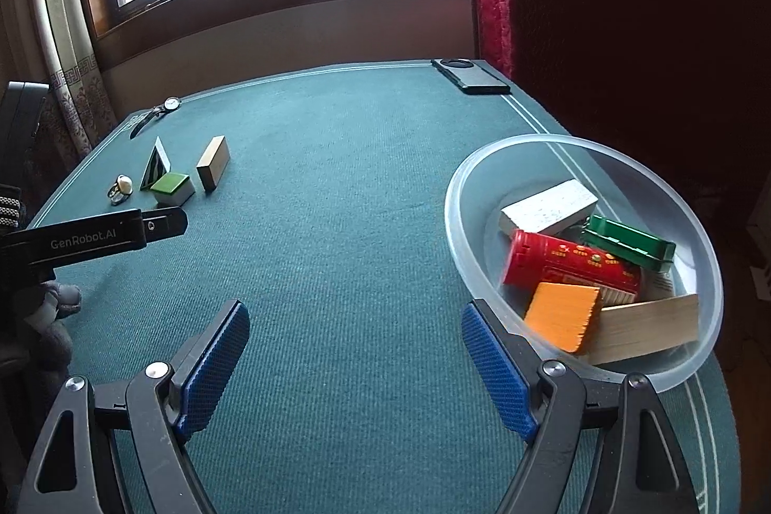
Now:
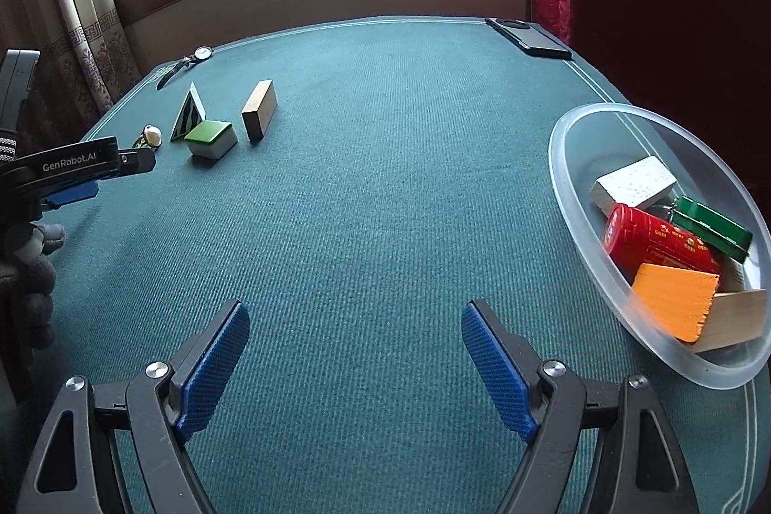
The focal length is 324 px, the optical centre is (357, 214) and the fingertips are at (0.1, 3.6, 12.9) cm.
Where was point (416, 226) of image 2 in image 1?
[331, 261]
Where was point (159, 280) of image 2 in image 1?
[129, 308]
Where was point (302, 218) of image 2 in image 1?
[241, 257]
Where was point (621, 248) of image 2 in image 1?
[514, 271]
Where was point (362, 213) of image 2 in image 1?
[289, 252]
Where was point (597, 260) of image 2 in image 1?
[477, 284]
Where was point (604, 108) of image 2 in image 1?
[526, 139]
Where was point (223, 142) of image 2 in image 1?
[182, 192]
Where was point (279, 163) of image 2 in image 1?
[227, 210]
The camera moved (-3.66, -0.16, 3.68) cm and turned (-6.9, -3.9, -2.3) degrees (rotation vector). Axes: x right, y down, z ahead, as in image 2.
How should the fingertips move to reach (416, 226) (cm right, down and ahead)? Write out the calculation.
Match in image 1: (331, 261)
Lens distortion: small
Without the rotation = (331, 261) rotated by (6.9, 3.9, 2.3) degrees = (352, 221)
Disparity in x = 352 - 416 = -64 px
Pixels from centre = 352 - 357 = -5 px
Depth = (focal length · move right - pixels from centre · move ahead) / disparity = (324 · (-3.66) - (-5) · 3.68) / (-64) = (-1185.84 - (-18.4)) / (-64) = -1167.44 / (-64) = 18.2 cm
Right of the camera = (x - centre x) · depth / focal length = (416 - 357) · 18.2 / 324 = 3.3 cm
Down from the camera = (y - centre y) · depth / focal length = (226 - 214) · 18.2 / 324 = 0.7 cm
Offset = (right, down, depth) - fingertips = (3.3, 0.7, 18.2) - (0.1, 3.6, 12.9) = (3.2, -2.9, 5.3) cm
Is that point where the fingertips would close? no
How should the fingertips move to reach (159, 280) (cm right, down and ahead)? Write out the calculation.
Match in image 1: (129, 308)
Lens distortion: too large to triangulate
Depth by eye ≈ 17.5 cm
Right of the camera ≈ -12.5 cm
Down from the camera ≈ 4.2 cm
Offset = (right, down, depth) - fingertips = (-12.5, 4.2, 17.5) - (0.1, 3.6, 12.9) = (-12.6, 0.6, 4.6) cm
Is that point where the fingertips would close? no
